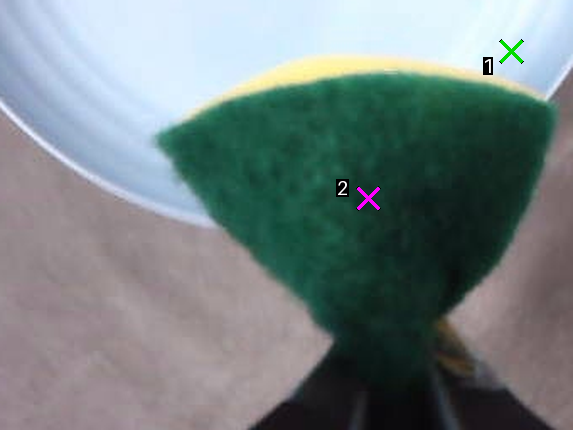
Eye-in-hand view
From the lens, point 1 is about 0.255 m away.
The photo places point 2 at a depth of 0.103 m.
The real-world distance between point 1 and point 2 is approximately 0.175 m.
